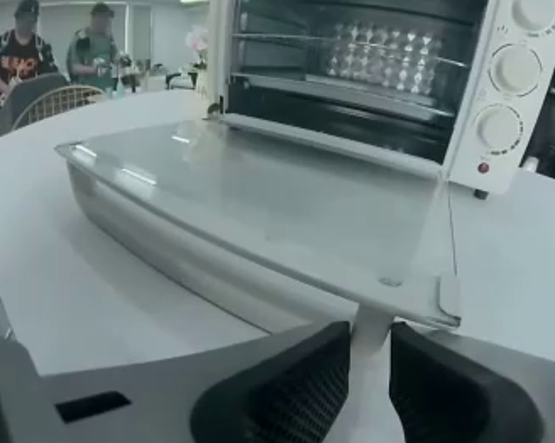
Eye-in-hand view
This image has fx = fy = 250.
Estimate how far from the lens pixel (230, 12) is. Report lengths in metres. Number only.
0.303
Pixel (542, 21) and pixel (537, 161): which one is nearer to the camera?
pixel (542, 21)
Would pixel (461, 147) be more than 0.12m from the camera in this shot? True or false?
True.
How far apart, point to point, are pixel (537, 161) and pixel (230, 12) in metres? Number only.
1.417
